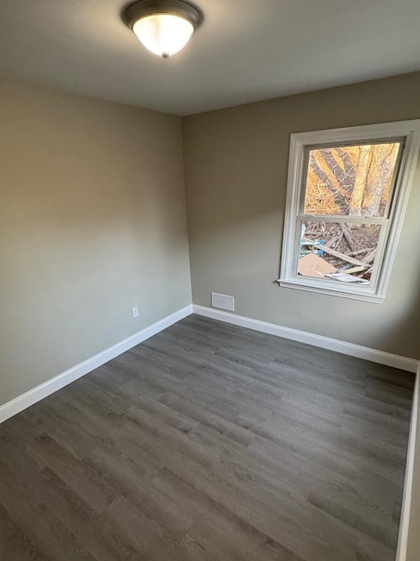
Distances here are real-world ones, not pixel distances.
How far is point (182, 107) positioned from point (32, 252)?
1.92m

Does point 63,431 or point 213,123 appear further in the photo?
point 213,123

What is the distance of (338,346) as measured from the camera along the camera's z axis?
289 cm

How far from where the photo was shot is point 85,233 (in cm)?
259

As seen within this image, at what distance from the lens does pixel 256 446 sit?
181 cm

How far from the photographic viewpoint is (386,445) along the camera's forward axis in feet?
5.87

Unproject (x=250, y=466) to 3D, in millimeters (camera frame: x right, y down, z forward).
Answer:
(260, 1211, 1676)

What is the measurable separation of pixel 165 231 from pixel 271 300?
1.46 m

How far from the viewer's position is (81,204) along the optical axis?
8.29 ft

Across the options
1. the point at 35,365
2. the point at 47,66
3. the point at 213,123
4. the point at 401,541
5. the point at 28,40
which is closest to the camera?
the point at 401,541

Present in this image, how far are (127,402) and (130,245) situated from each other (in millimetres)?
1569

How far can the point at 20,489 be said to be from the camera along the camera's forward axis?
62.0 inches

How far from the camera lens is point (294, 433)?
1.91 metres

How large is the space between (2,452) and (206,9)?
2.79 metres

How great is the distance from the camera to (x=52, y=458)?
5.82 ft

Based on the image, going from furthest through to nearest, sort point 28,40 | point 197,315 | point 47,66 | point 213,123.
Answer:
point 197,315
point 213,123
point 47,66
point 28,40

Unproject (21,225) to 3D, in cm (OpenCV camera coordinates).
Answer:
(-140, -38, 217)

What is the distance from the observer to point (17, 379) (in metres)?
2.22

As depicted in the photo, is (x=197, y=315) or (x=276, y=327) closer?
(x=276, y=327)

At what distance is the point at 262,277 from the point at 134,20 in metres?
2.35

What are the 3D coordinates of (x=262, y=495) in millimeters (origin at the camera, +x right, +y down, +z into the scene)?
(306, 1265, 1493)

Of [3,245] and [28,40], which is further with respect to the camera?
[3,245]

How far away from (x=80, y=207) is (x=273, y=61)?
1.77m
